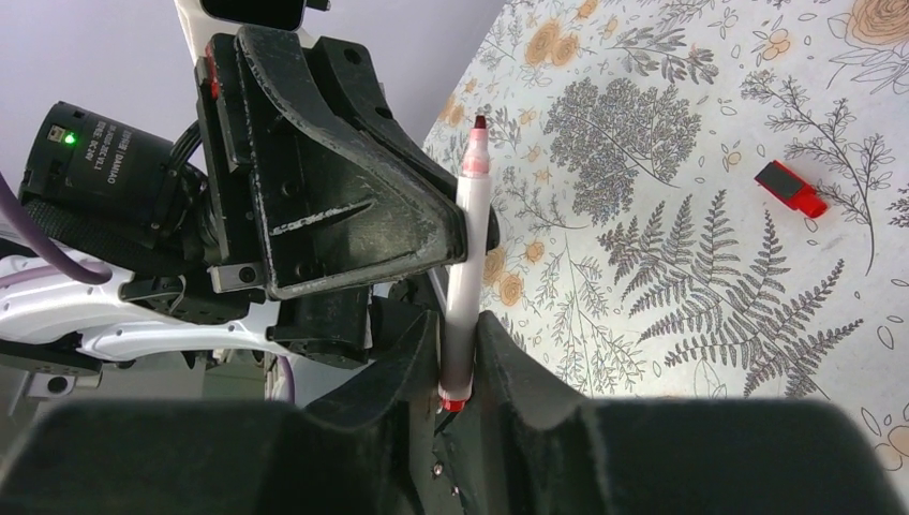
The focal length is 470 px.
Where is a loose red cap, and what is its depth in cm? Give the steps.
Location: (791, 189)
Endpoints: (763, 168), (821, 214)
Span in pixels = √((821 − 763)² + (214 − 168)²) = 74 px
True span ≈ 3.5 cm
Depth = focal length × true span / span in pixels = 470 × 3.5 / 74 = 22.2 cm
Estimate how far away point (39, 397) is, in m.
0.676
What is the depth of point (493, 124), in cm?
48.2
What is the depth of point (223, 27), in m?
0.185
